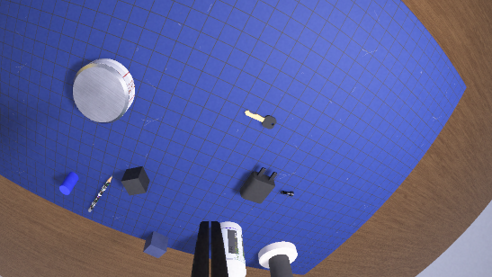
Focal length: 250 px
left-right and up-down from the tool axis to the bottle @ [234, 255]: right: 4.0 centimetres, down: 26.5 centimetres
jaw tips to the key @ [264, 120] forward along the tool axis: 22.4 centimetres
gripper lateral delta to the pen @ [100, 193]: left: 20.4 centimetres
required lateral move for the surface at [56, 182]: left
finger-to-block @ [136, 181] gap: 26.6 centimetres
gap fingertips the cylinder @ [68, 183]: 35.3 centimetres
